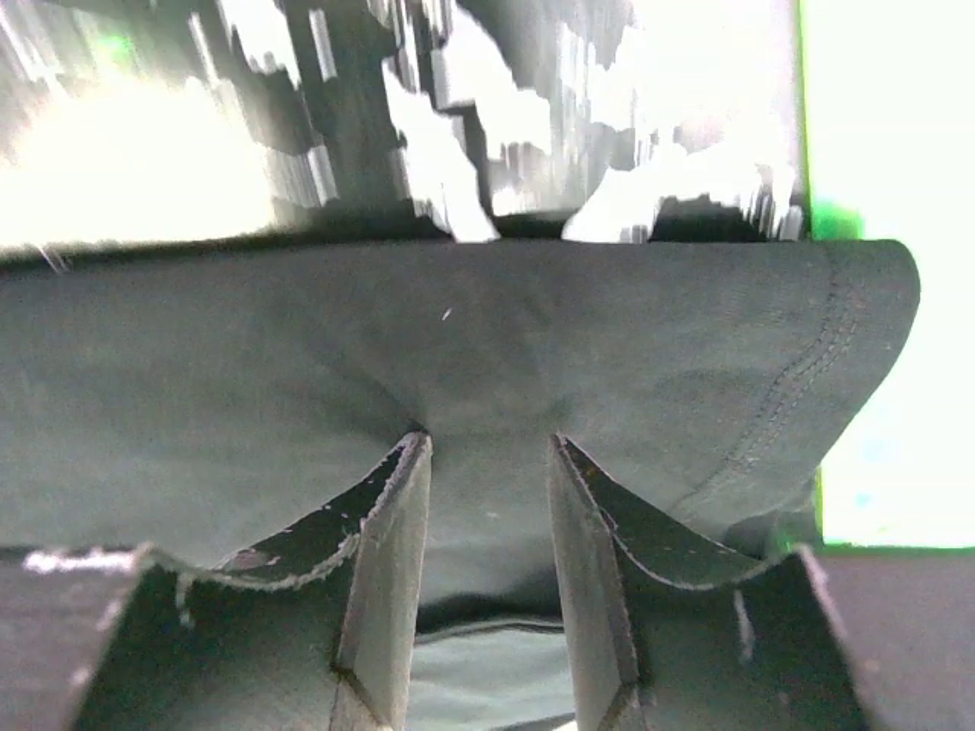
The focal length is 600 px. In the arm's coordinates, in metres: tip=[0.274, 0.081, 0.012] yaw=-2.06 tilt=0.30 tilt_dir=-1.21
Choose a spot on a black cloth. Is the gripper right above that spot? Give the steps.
Black cloth: at (306, 351)
Spot straight below the gripper: (480, 426)
Offset right in the image ≈ -0.038 m
Offset up in the image ≈ 0.029 m
Image right, in the arm's axes = (cos(yaw), sin(yaw)) = (cos(-2.06), sin(-2.06)) = (-0.470, -0.883)
Image up, in the arm's axes = (-sin(yaw), cos(yaw)) = (0.883, -0.470)
Move = offset right * image right + offset up * image up = -0.038 * (-0.470, -0.883) + 0.029 * (0.883, -0.470) = (0.043, 0.020) m
New position = tip + move = (0.274, 0.081) + (0.043, 0.020) = (0.317, 0.101) m
Distance to move = sqrt(0.043^2 + 0.020^2) = 0.047 m
Lined up (within 0.02 m)? 0.047 >= 0.02, so no
